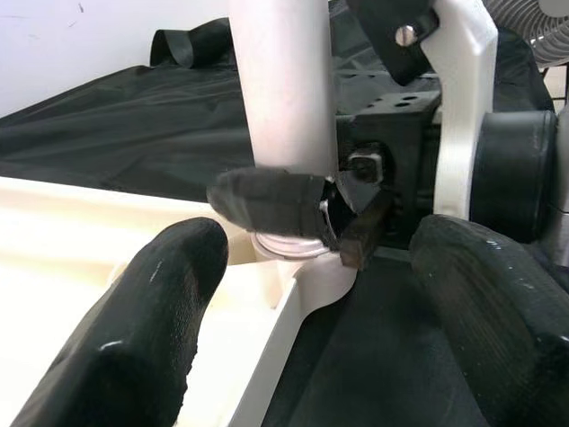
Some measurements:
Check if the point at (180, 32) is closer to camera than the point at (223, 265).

No.

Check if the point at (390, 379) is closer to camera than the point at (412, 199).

No.

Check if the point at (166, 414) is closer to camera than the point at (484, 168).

Yes.

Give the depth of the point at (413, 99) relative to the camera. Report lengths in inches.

5.3 inches.

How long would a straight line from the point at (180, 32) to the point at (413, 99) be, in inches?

22.1 inches.

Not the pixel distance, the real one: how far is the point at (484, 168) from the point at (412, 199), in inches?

0.9 inches.

